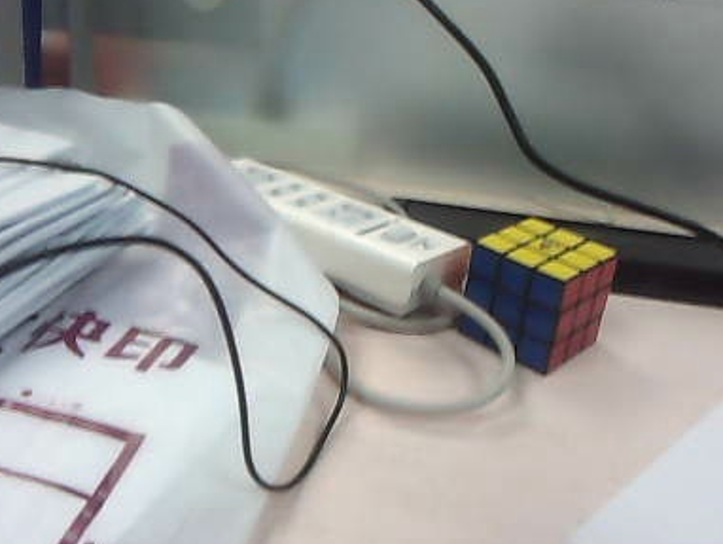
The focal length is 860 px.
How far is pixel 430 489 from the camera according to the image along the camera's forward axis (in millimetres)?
364

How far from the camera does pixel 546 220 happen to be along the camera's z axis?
2.091 feet

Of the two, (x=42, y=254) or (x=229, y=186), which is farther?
(x=229, y=186)

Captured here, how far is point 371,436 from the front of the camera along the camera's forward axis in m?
0.391

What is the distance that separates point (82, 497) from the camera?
0.300 m

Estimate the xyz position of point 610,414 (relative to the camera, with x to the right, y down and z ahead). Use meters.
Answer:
(0.123, 0.070, 0.428)

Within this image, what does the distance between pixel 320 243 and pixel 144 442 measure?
0.626 ft

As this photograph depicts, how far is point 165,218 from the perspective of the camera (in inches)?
17.42

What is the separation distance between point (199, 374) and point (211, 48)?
357mm

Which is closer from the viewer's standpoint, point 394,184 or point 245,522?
point 245,522

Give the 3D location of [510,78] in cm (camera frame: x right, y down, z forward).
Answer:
(11.2, -14.5, 64.4)

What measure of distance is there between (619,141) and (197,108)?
12.95 inches

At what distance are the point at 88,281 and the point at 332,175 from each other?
11.94 inches

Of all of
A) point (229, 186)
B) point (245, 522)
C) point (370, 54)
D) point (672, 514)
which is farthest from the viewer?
point (370, 54)

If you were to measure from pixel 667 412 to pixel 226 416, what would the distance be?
0.738ft

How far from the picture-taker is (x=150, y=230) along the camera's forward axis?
435 mm

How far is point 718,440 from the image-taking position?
419 millimetres

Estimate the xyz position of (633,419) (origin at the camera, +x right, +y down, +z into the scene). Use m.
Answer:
(0.133, 0.072, 0.426)

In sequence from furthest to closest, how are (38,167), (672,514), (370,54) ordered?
(370,54)
(38,167)
(672,514)

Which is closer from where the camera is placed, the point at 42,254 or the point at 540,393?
the point at 42,254

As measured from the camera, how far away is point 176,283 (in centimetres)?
42.5

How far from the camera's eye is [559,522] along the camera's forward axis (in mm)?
356

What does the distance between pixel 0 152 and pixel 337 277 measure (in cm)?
18.8
